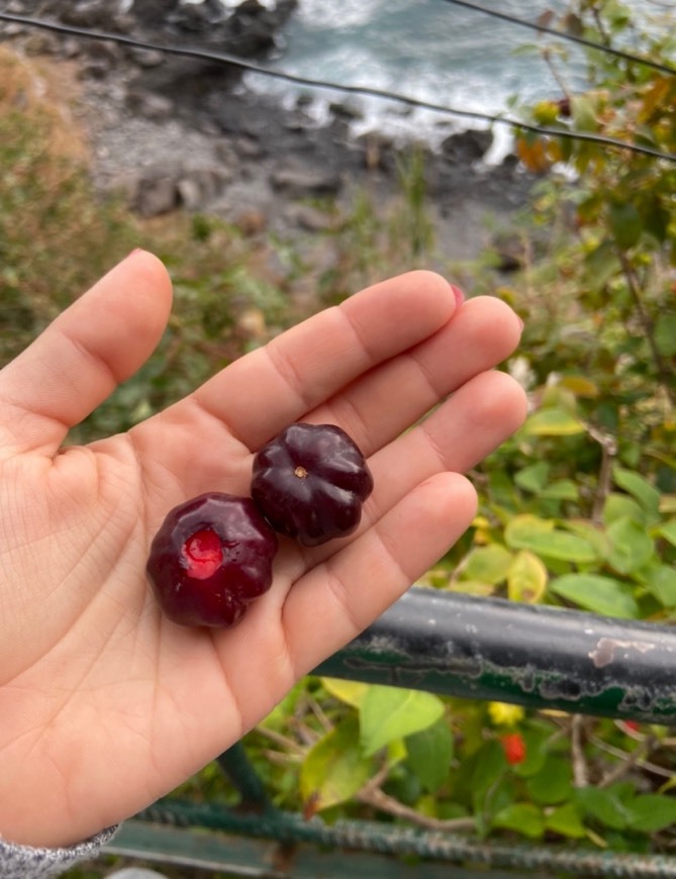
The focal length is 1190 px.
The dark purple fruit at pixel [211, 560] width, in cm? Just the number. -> 3.2
